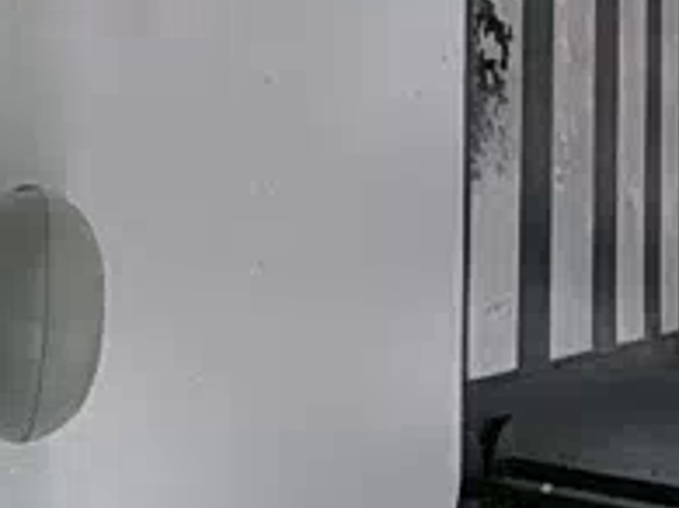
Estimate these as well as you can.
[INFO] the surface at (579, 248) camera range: 3.31 meters
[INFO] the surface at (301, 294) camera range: 0.38 meters
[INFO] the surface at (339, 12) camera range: 0.41 meters
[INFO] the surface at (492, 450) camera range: 2.52 meters
